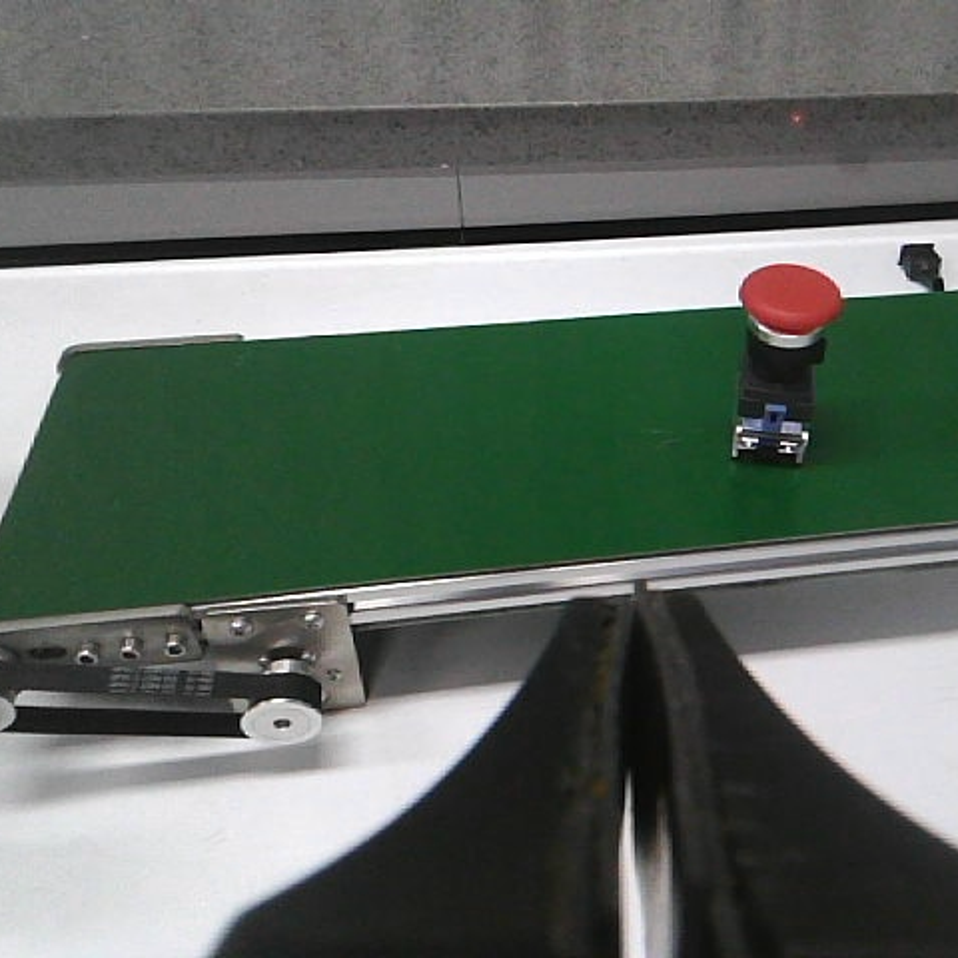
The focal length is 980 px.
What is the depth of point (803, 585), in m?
0.45
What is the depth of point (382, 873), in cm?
6.2
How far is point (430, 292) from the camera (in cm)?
59.6
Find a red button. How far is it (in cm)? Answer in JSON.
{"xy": [795, 300], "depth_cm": 35.3}
